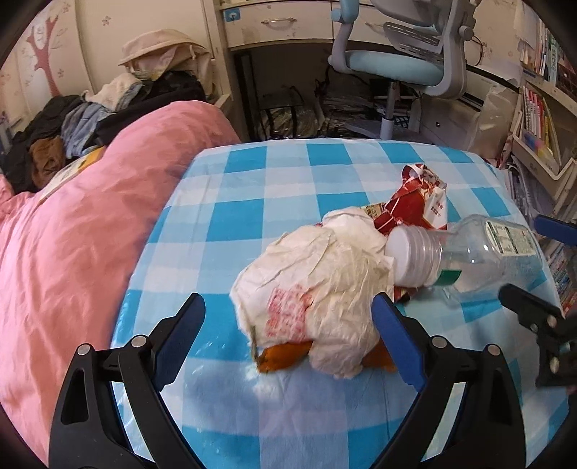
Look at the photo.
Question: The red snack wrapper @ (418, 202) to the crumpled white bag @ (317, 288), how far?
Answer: Measured point to point, the red snack wrapper @ (418, 202) and the crumpled white bag @ (317, 288) are 11.3 centimeters apart.

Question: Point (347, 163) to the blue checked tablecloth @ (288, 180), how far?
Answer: Measured point to point, point (347, 163) and the blue checked tablecloth @ (288, 180) are 8.1 centimeters apart.

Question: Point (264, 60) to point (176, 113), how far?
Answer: Measured point to point, point (264, 60) and point (176, 113) are 104.4 centimeters apart.

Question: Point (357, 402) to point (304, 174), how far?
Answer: Measured point to point, point (357, 402) and point (304, 174) are 23.4 centimeters apart.

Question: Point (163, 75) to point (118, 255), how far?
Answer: Measured point to point, point (163, 75) and point (118, 255) are 68.5 centimeters apart.

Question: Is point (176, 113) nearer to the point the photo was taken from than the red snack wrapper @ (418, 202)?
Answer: No

